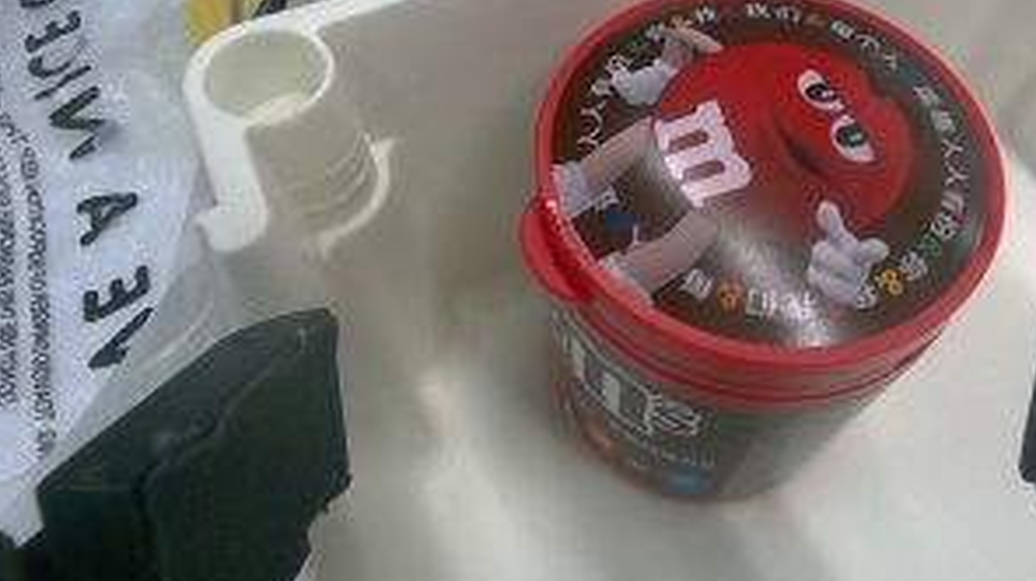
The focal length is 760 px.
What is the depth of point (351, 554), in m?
0.132
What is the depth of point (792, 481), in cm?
15.6
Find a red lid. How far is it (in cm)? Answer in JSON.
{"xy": [761, 232], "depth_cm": 9.4}
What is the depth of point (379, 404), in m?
0.133
